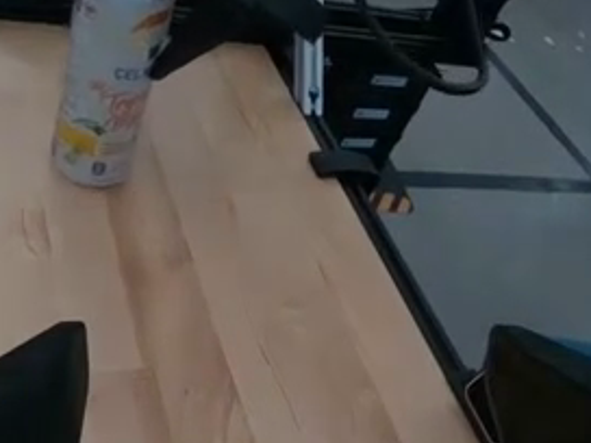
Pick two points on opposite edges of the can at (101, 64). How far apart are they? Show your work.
Physical span ≈ 5.1 cm
Edge pixels: (67, 59), (148, 72)
Span in pixels = sqrt((148 - 67)^2 + (72 - 59)^2) = 82 px
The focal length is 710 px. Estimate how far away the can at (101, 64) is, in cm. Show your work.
Depth = focal length * physical span / span in pixels = 710 * 5.1 / 82 = 44.2 cm
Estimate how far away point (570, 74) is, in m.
3.017
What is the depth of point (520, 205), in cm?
221.7
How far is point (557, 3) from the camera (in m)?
3.611
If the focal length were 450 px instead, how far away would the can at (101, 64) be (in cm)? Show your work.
Depth = focal length * physical span / span in pixels = 450 * 5.1 / 82 = 28.0 cm
